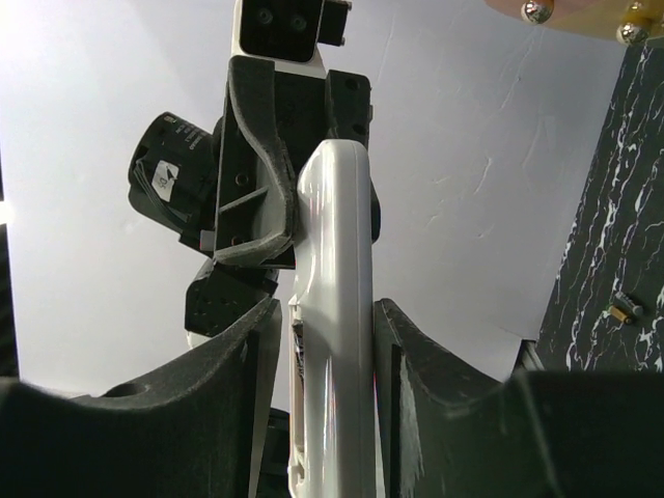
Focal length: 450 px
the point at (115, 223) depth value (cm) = 79
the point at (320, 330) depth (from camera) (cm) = 14
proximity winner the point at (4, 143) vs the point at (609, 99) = point at (609, 99)
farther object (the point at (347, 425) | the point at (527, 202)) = point at (527, 202)
